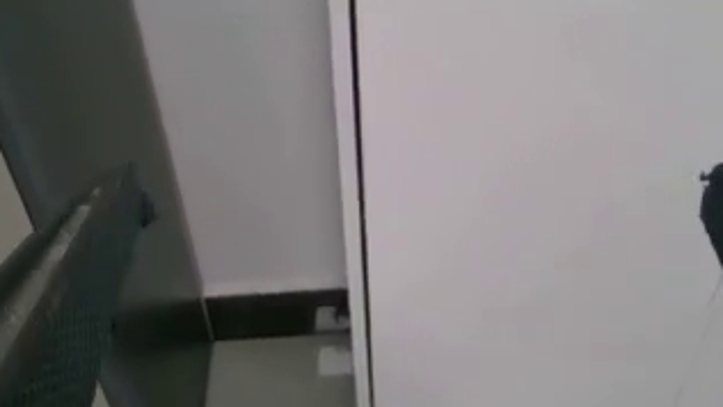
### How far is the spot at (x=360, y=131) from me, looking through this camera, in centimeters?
37.6 centimeters

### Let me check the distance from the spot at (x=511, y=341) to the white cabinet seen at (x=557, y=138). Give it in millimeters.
165 millimeters

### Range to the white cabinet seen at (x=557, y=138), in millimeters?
385 millimeters

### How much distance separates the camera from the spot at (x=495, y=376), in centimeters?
51.6 centimeters

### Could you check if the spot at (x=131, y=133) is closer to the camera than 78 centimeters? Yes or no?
yes

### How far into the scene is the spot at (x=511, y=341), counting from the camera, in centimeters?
49.2 centimeters

